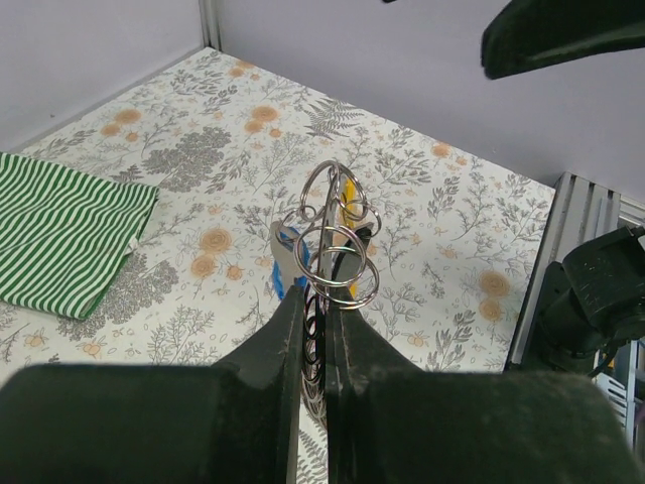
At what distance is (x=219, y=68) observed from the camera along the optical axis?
2.437 ft

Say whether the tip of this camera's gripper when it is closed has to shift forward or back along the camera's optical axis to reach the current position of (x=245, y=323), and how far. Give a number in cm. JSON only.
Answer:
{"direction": "forward", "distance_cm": 28.1}

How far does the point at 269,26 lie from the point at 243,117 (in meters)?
0.222

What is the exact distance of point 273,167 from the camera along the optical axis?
23.11 inches

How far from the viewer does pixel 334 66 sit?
72.8cm

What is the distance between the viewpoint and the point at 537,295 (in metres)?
0.487

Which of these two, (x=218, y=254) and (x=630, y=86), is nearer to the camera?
(x=218, y=254)

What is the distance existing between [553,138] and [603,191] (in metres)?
0.118

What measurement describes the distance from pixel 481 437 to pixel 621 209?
74.3 centimetres

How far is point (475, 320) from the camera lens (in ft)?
1.509

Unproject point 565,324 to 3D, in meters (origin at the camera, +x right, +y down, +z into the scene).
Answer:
(0.256, 0.082, 0.413)

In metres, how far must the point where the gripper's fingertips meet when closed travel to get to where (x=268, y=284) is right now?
0.321

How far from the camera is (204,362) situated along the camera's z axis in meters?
0.399

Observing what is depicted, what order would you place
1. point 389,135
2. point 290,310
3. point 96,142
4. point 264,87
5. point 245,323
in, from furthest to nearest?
1. point 264,87
2. point 389,135
3. point 96,142
4. point 245,323
5. point 290,310

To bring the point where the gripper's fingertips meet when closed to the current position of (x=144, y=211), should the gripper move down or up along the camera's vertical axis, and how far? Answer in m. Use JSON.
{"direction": "up", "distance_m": 0.063}

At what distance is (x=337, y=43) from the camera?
696 millimetres

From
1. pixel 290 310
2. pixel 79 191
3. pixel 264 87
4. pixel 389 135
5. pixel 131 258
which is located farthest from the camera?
pixel 264 87

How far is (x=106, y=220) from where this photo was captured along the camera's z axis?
48.3 centimetres

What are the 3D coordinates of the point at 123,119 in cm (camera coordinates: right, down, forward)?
(-32.4, -20.5, 62.4)

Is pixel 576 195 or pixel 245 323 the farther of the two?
pixel 576 195

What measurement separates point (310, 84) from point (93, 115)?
395 mm

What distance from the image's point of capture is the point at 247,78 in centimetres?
73.0

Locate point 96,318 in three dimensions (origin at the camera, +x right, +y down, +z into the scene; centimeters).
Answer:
(-24.6, 7.6, 41.7)

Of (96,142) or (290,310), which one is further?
(96,142)

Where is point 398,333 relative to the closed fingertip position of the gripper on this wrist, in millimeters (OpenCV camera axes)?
(87, 78, 292)

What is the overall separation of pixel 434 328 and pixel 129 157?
0.486m

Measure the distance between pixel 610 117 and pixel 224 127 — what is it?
587 millimetres
